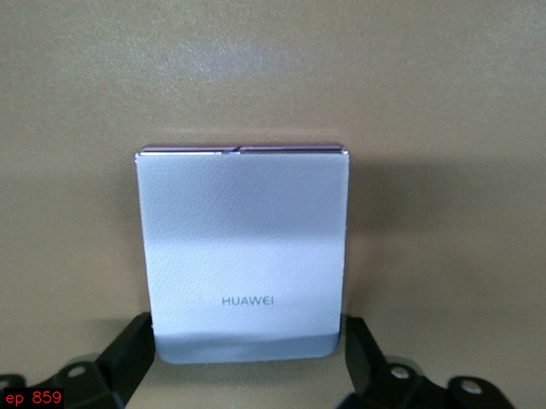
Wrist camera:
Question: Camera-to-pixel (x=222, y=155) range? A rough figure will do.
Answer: 0.12m.

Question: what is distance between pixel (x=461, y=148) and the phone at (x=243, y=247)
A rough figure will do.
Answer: 0.09m.

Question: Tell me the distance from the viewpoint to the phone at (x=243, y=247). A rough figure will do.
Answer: 0.13m.

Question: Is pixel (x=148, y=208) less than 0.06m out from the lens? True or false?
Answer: False.

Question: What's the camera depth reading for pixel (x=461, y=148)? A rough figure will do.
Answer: 0.13m.

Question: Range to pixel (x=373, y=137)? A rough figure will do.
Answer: 0.13m.

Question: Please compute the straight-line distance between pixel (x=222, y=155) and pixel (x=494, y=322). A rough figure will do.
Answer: 0.14m.

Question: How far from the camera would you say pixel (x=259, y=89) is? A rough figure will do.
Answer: 0.12m.

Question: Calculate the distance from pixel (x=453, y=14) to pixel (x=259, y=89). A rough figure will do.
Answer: 0.08m.

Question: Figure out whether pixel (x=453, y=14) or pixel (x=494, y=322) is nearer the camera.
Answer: Pixel (x=453, y=14).

